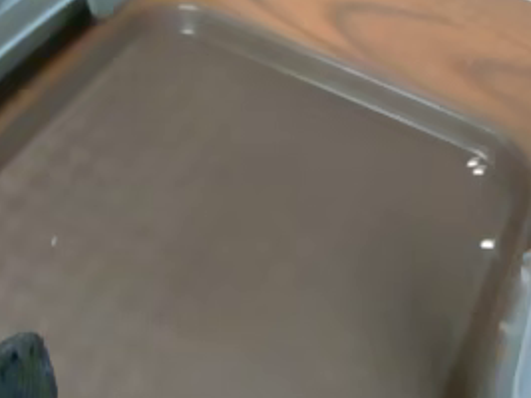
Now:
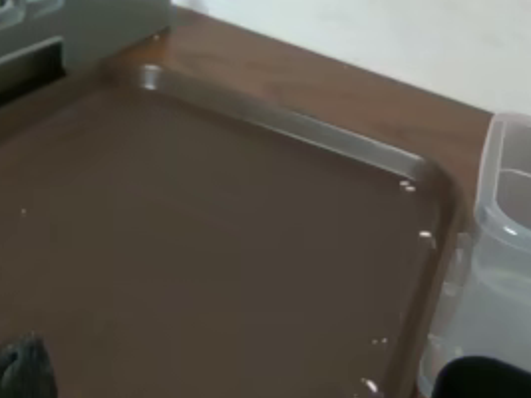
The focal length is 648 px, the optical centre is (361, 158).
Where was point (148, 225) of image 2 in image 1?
[181, 252]
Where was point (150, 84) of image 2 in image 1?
[189, 29]
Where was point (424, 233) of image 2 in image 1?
[487, 243]
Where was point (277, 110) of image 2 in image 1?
[330, 63]
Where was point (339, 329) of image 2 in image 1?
[376, 390]
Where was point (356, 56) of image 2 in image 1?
out of view
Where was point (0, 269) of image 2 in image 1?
[34, 324]
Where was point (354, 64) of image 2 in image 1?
out of view
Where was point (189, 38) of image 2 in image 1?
out of view
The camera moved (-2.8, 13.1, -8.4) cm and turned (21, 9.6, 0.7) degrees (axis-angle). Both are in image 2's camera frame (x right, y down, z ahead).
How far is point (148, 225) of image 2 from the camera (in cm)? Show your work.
In image 1: (181, 252)
Lens distortion: small
Without the rotation = (181, 252) rotated by (-21, -9.6, -0.7) degrees = (23, 543)
Disparity in y = 543 − 225 = 318 px
Pixels from centre = 543 − 158 = 385 px
Depth = (focal length × move down − pixels from centre × move ahead) / disparity = (648 × 13.1 − 385 × (-8.4)) / 318 = (8488.8 − (-3234)) / 318 = 11722.8 / 318 = 36.9 cm
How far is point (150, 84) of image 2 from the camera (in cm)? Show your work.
In image 1: (189, 29)
Lens distortion: small
Without the rotation = (189, 29) rotated by (-21, -9.6, -0.7) degrees = (66, 272)
Disparity in y = 272 − 84 = 188 px
Pixels from centre = 272 − 158 = 114 px
Depth = (focal length × move down − pixels from centre × move ahead) / disparity = (648 × 13.1 − 114 × (-8.4)) / 188 = (8488.8 − (-957.6)) / 188 = 9446.4 / 188 = 50.2 cm
